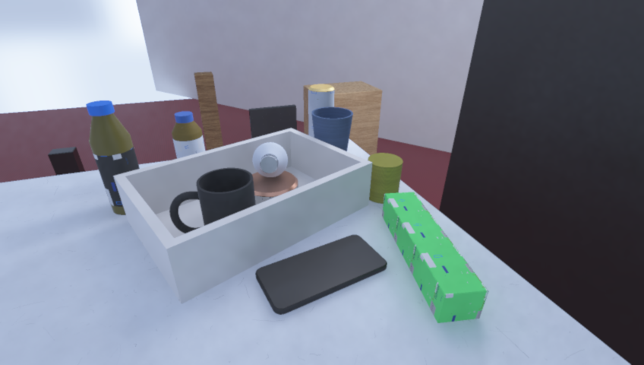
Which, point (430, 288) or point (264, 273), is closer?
point (430, 288)

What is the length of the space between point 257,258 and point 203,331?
0.104 m

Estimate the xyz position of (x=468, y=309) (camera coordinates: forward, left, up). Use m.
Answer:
(0.330, -0.146, -0.126)

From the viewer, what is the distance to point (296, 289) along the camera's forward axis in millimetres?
362

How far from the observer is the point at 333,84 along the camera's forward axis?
81.92 inches

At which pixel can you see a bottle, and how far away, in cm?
[187,135], 58.9 cm

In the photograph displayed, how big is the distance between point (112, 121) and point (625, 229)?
845mm

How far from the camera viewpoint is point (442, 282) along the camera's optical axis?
1.081 feet

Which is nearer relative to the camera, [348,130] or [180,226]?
[180,226]

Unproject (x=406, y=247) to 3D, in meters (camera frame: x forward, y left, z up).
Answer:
(0.407, -0.104, -0.080)

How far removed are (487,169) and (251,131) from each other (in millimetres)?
2281

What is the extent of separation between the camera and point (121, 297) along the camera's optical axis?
14.16 inches

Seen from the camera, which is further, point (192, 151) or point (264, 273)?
point (192, 151)

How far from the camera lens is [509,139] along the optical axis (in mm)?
771

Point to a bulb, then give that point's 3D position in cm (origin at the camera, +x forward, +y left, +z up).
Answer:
(269, 160), at (46.3, 7.3, 3.1)

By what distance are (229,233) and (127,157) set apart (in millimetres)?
224

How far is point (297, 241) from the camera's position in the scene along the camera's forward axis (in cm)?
44.3

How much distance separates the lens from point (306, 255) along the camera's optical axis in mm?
410

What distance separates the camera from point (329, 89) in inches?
25.76

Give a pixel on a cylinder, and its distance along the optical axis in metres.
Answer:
(384, 176), 0.509 metres
